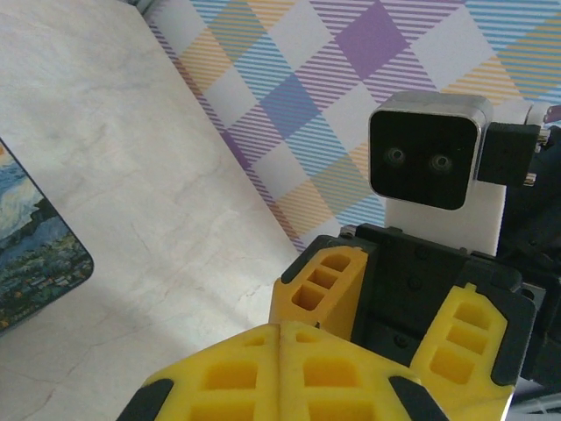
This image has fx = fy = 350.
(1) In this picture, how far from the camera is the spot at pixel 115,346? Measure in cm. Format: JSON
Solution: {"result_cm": 30.1}
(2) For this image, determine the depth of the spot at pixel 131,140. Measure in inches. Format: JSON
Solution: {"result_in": 17.6}
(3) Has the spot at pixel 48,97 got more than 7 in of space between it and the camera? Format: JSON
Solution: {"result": true}
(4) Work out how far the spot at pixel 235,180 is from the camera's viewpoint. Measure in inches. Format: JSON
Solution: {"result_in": 23.8}
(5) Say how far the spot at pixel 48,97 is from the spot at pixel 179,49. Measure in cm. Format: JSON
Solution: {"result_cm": 37.6}
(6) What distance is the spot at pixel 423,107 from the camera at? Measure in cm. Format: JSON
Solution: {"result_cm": 13.4}
